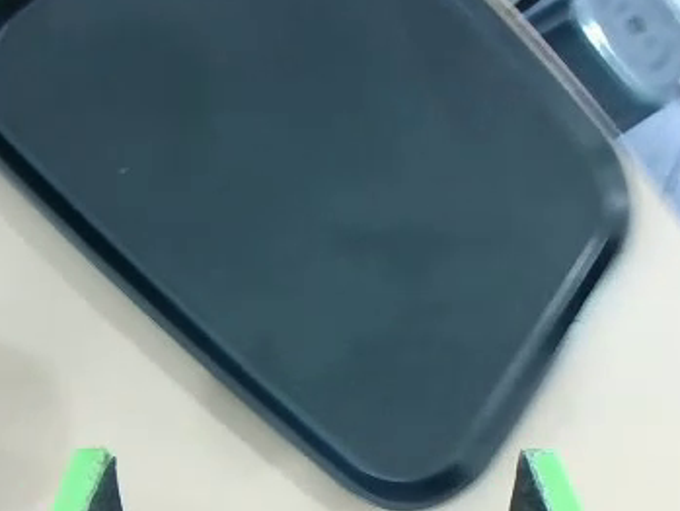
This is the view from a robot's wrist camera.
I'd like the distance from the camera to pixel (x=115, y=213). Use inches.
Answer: 12 in
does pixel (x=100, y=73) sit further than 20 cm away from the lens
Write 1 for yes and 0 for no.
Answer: 1
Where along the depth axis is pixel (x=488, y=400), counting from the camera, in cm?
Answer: 38 cm
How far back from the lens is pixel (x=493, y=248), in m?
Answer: 0.39 m
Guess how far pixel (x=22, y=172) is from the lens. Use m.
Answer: 0.30 m
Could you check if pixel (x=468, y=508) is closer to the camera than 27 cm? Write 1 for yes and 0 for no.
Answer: 0
